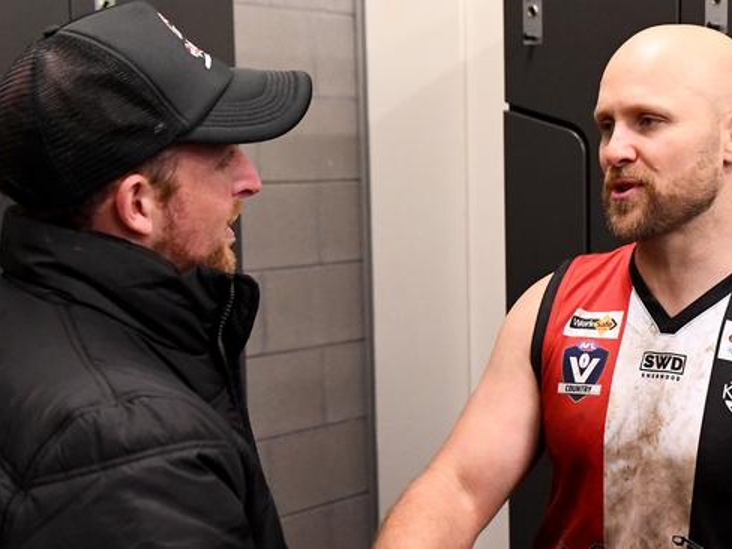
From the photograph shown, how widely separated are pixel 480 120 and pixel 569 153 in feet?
2.25

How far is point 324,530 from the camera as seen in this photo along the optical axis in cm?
297

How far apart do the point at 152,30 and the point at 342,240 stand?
5.81 feet

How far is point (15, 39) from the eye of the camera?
1.72m

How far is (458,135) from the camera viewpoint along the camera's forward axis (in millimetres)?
2888

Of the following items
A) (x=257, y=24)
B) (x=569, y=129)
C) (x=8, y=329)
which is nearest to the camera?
(x=8, y=329)

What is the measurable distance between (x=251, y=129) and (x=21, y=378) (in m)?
0.38

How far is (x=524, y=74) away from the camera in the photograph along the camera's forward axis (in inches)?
87.2

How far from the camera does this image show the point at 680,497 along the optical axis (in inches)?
59.5

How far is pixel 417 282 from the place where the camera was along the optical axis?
9.67ft

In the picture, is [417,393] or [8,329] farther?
[417,393]

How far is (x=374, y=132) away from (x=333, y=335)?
57 cm

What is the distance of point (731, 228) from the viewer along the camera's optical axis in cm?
159

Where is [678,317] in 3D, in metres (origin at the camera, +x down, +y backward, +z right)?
(0.07, -1.59, 0.48)

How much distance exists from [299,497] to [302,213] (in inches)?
30.7

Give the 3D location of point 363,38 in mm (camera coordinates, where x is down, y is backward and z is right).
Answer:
(-647, -2883, -6)

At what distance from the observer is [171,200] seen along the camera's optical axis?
1195 millimetres

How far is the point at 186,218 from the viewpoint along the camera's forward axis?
1226mm

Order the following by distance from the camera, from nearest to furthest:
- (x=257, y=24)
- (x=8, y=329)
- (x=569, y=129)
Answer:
(x=8, y=329), (x=569, y=129), (x=257, y=24)

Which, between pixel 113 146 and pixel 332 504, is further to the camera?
pixel 332 504

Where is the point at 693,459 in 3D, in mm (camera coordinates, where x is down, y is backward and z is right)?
(267, -1499, 472)

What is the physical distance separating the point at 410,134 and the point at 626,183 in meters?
1.35

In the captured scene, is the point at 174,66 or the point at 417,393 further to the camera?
the point at 417,393
